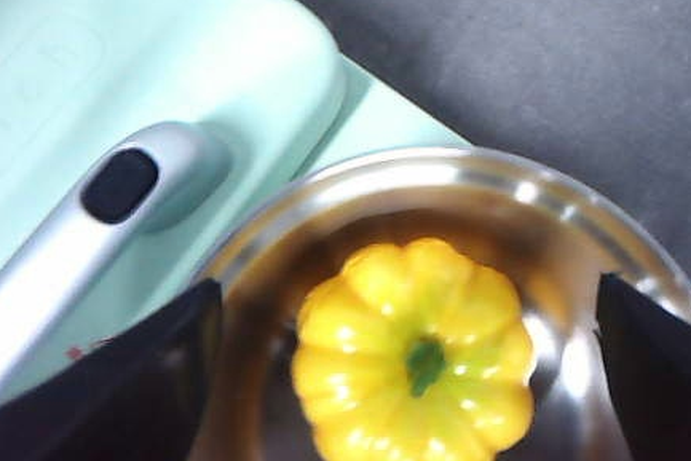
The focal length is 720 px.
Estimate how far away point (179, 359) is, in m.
0.103
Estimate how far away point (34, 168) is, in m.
0.241
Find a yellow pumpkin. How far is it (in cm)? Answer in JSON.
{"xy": [414, 367], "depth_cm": 21.6}
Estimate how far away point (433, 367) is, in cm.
21.7
